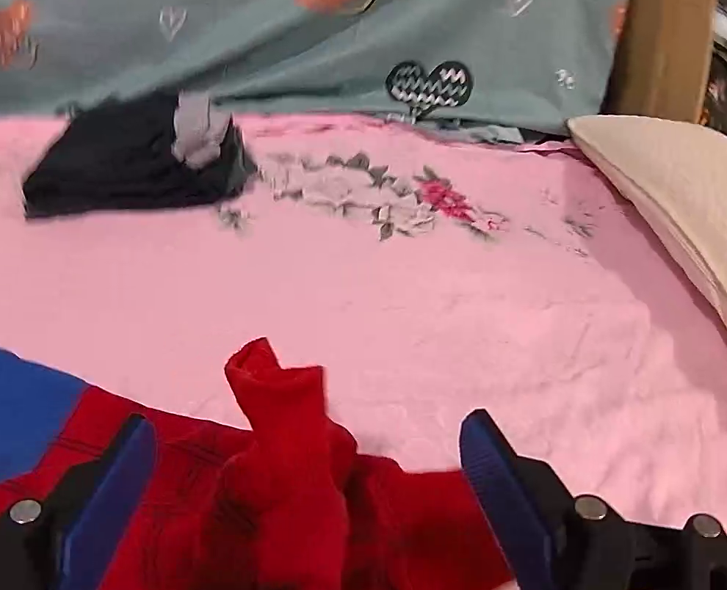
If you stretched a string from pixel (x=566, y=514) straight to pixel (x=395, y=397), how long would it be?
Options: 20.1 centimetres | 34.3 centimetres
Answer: 20.1 centimetres
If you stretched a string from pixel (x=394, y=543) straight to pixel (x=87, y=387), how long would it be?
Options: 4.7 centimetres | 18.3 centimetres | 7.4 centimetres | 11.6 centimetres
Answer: 18.3 centimetres
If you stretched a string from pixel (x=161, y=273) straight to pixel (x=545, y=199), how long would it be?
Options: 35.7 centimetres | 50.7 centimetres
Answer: 50.7 centimetres
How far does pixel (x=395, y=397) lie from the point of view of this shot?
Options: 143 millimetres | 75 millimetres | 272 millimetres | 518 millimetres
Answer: 272 millimetres
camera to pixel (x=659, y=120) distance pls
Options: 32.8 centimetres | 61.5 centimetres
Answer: 61.5 centimetres
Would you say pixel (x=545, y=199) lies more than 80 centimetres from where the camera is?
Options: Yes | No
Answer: No
